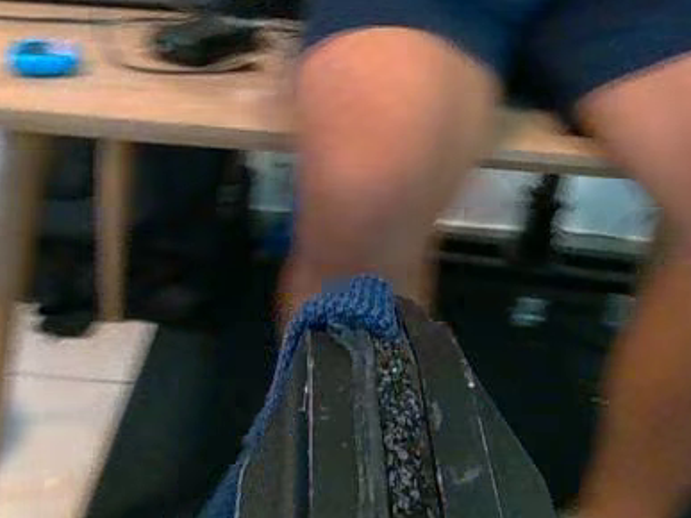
The distance of the blue hem located at (x=338, y=308) from the spot at pixel (x=586, y=161) is about five hundred eighty-one millimetres.
The distance of the spot at pixel (x=109, y=442) from the spot at pixel (x=356, y=165) is about eight hundred forty-three millimetres.
The distance of the spot at pixel (x=320, y=27) from the spot at pixel (x=204, y=59) is about one hundred eighty millimetres.
The distance of the spot at pixel (x=399, y=75) from the spot at pixel (x=268, y=420) is about four hundred seventy-six millimetres.
The distance from the camera to the spot at pixel (x=586, y=161) is six hundred twenty-eight millimetres.
